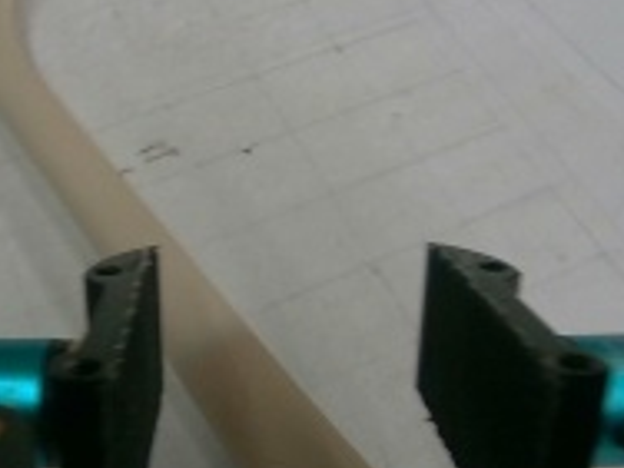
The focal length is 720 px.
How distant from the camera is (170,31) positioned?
0.186m

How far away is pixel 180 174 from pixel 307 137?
31mm

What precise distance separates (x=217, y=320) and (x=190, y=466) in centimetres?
3.0

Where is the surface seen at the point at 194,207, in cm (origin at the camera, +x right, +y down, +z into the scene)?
(-2.6, -0.6, 15.9)

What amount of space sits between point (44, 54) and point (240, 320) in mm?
87

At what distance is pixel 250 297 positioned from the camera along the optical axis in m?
0.149

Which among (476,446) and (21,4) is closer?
(476,446)

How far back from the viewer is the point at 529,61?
0.638 feet

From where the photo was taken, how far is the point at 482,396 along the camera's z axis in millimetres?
89

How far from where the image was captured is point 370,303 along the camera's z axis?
0.499 ft

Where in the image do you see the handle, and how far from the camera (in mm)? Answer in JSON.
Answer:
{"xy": [64, 131], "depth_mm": 165}

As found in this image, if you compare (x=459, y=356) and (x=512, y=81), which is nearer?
(x=459, y=356)

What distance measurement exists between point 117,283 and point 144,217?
69 millimetres

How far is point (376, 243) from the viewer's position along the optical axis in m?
0.160

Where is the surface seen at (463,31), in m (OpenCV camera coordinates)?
(0.038, -0.052, 0.197)

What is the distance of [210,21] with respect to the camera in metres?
0.189

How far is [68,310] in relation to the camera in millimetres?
142

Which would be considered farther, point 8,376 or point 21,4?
point 21,4
